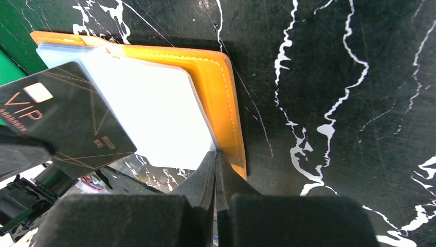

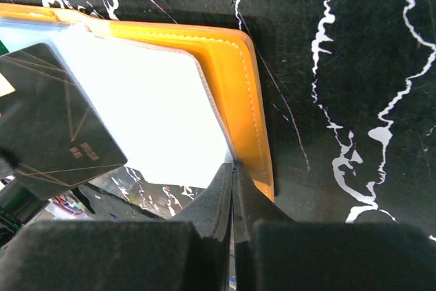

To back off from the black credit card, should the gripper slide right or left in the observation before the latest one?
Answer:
right
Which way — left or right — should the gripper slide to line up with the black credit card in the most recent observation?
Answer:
left
